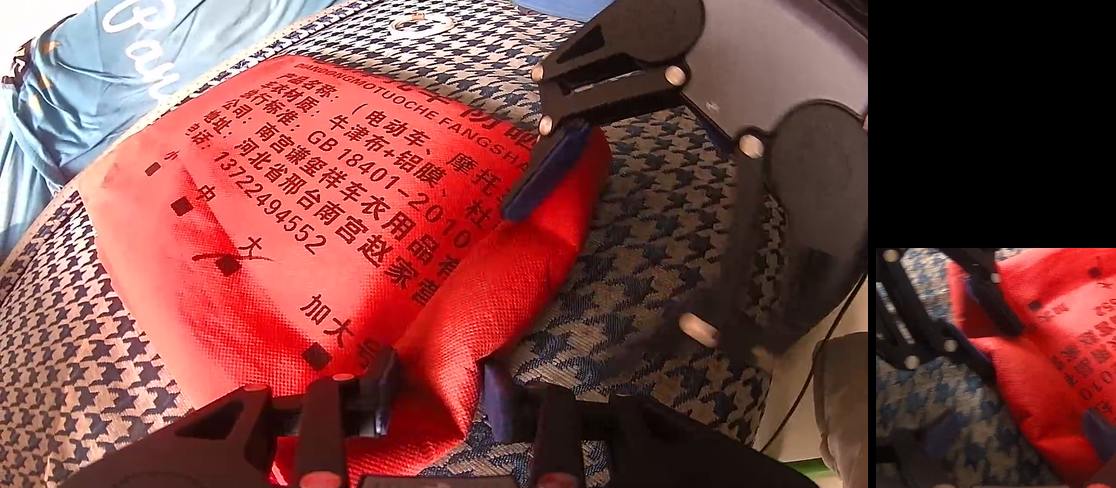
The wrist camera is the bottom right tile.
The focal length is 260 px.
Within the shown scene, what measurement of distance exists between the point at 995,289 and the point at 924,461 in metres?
0.14

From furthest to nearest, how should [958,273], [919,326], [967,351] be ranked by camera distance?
1. [958,273]
2. [967,351]
3. [919,326]

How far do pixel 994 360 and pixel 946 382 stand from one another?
0.04m

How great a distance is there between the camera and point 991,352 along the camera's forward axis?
190 millimetres

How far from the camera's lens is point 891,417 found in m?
0.17

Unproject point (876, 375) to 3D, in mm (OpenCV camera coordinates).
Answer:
(-95, 7, 192)

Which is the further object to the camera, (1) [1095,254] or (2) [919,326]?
(1) [1095,254]

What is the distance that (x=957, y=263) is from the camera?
177 millimetres

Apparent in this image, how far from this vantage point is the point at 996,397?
18.5 cm

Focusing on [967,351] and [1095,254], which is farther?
[1095,254]

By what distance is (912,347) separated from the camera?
0.469 feet

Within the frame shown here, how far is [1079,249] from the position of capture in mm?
237

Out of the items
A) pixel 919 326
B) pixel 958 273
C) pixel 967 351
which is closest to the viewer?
pixel 919 326

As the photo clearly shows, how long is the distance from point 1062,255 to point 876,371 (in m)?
0.20

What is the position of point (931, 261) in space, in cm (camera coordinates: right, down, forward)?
(-7.2, -11.4, 26.1)

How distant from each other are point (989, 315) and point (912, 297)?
0.08 meters

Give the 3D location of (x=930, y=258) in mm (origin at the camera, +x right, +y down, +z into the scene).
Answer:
(-75, -120, 265)

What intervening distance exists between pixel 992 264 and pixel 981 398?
0.10m

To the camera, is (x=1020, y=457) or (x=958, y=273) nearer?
(x=1020, y=457)

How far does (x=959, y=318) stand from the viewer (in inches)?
8.07

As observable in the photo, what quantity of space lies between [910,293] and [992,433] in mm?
102

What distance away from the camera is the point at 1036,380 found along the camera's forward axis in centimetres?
17.4

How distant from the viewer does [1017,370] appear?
0.584ft
